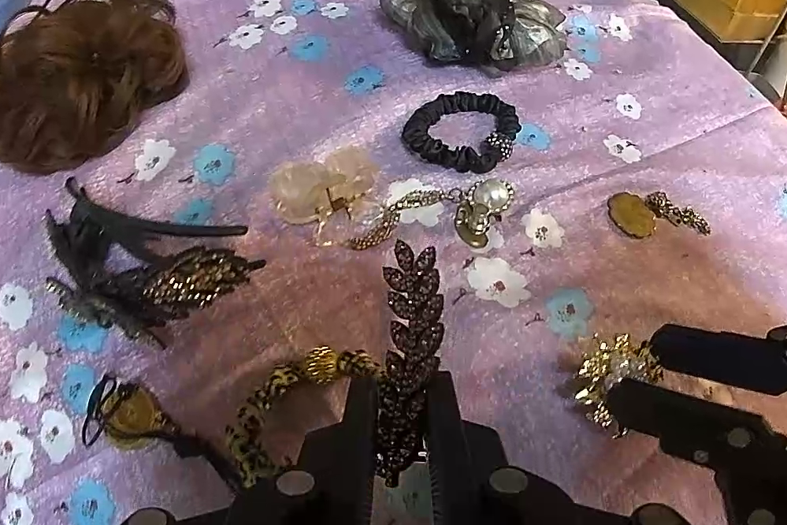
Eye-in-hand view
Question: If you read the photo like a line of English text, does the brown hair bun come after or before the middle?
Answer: Before

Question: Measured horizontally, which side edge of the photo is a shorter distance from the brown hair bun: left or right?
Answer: Left

